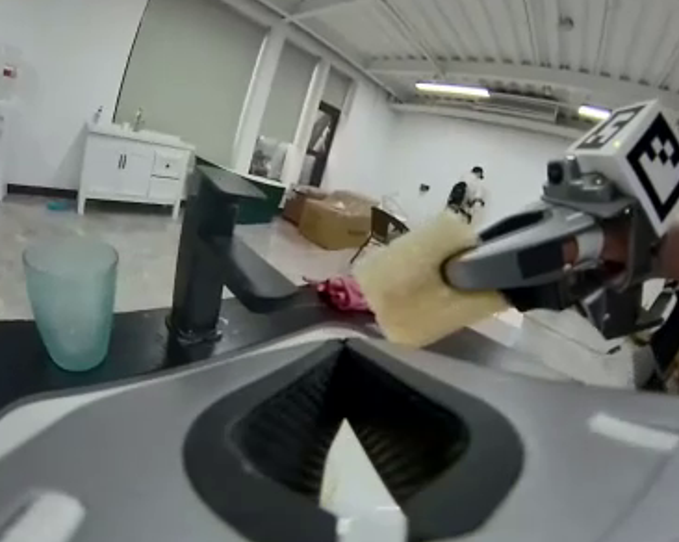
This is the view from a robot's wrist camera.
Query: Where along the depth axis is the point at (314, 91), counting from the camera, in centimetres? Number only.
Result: 385.3
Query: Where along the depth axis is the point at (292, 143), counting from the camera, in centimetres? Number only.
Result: 415.0
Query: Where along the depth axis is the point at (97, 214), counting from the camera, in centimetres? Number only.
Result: 209.3
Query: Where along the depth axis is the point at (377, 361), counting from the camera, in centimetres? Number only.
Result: 9.8
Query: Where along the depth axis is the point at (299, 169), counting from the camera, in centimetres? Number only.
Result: 444.2
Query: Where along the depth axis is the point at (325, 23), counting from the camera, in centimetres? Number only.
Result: 299.1
